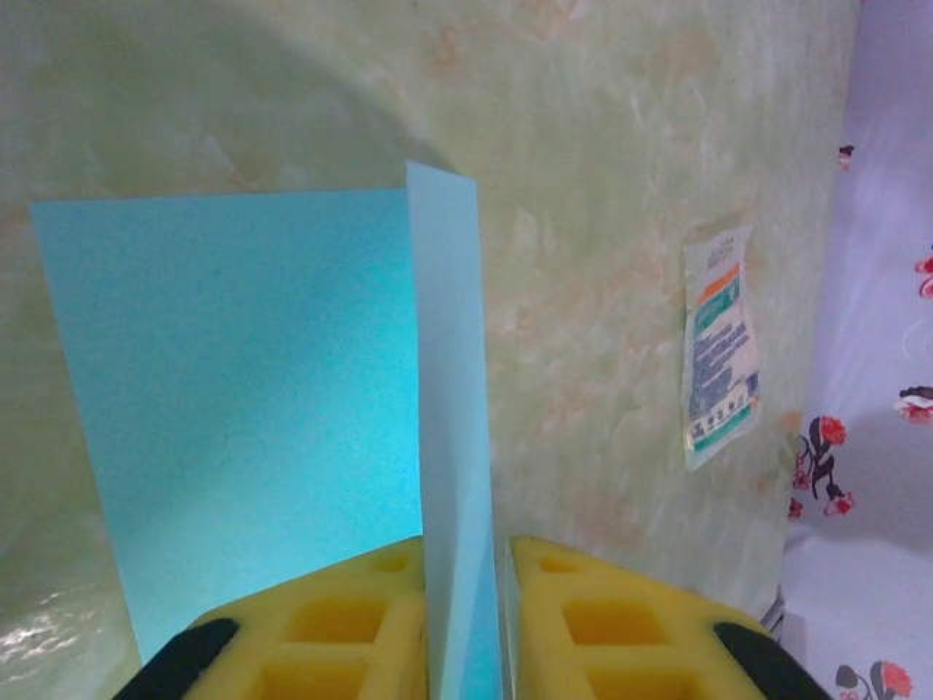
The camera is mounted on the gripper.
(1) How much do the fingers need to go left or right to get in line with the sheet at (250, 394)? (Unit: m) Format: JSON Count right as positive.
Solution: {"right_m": -0.043}
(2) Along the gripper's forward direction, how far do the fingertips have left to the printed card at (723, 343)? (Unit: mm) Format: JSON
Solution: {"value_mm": 214}
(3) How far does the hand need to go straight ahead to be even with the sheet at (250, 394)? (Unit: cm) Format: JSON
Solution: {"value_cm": 2.2}
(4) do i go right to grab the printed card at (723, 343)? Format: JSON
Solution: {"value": true}
